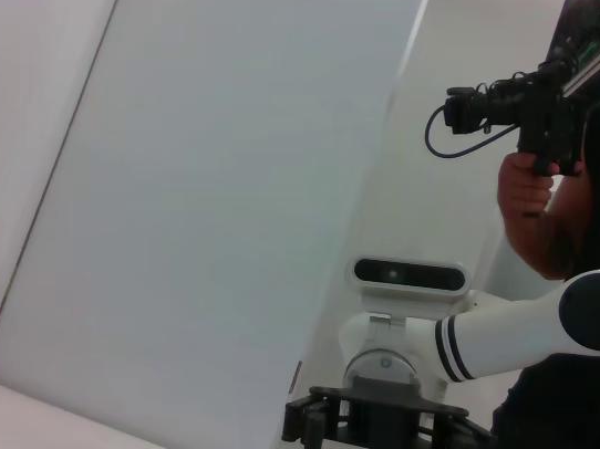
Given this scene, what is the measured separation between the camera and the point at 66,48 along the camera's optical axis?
2.647 feet

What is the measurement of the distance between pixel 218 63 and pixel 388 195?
986 millimetres

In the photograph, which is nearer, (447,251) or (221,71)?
(221,71)

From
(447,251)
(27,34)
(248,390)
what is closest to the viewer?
(27,34)

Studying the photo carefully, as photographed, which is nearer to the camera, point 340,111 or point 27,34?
point 27,34

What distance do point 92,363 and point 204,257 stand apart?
0.198 meters

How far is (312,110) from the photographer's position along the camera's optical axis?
0.866m

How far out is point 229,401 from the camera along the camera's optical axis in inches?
33.89

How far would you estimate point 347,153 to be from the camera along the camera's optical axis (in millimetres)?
864

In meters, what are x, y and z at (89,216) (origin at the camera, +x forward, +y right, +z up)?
(0.874, -0.273, 0.011)

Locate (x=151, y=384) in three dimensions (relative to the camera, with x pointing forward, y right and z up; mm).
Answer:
(867, -190, -205)

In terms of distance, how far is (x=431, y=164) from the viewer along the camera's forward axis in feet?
5.841

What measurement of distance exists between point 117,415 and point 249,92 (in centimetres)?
44.8

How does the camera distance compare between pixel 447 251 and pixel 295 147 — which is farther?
pixel 447 251

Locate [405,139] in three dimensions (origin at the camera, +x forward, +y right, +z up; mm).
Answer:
(1781, 279, 224)

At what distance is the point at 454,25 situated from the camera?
1771mm

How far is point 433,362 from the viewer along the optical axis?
569mm

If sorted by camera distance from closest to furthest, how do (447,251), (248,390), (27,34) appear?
(27,34) < (248,390) < (447,251)

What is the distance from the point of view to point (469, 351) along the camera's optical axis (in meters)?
0.558

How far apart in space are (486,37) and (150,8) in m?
1.139

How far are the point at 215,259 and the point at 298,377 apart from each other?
7.28 inches

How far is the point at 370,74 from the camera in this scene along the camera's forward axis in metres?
0.866

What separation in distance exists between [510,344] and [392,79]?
0.434m
